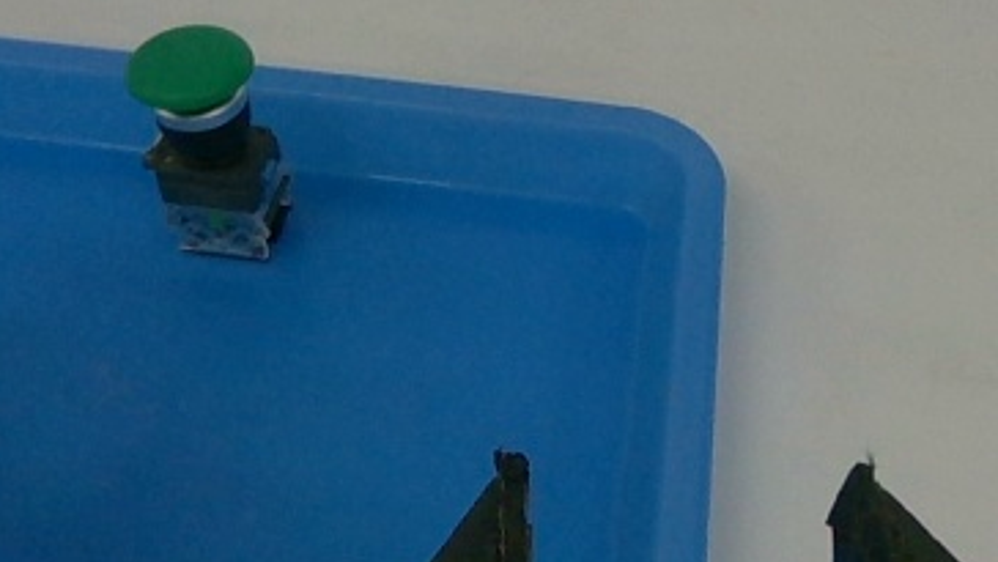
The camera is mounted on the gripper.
Should the camera pan right to bring the green button at x=193, y=67 to the centre of the shot? no
Suppose you stand behind the camera facing the same way. Which shoulder, left or right, is the tray at x=157, y=478 closer to? left
